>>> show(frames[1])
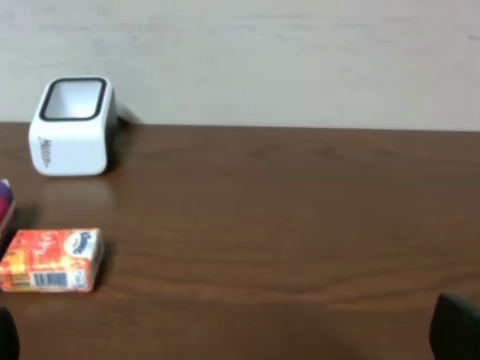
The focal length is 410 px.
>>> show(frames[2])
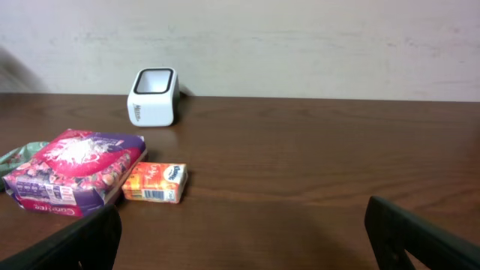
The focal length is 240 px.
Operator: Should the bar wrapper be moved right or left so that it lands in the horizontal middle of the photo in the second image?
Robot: right
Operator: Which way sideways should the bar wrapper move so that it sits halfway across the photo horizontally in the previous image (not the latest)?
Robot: right
